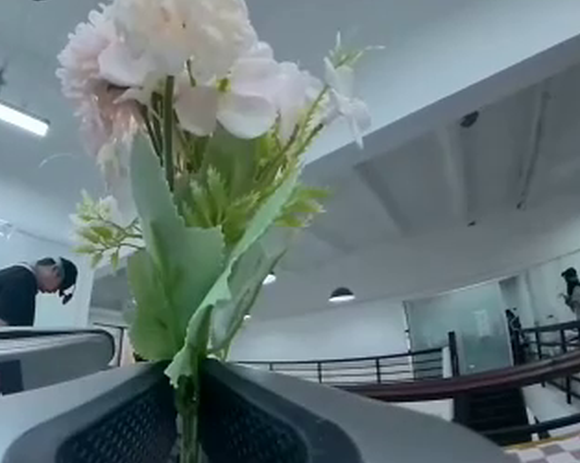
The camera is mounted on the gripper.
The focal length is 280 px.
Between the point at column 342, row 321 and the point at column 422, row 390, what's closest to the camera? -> point at column 422, row 390
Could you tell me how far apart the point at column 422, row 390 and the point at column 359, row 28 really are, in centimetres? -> 201
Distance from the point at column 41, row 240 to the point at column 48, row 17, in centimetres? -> 241
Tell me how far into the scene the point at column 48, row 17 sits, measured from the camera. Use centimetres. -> 142
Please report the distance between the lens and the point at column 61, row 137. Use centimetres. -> 249
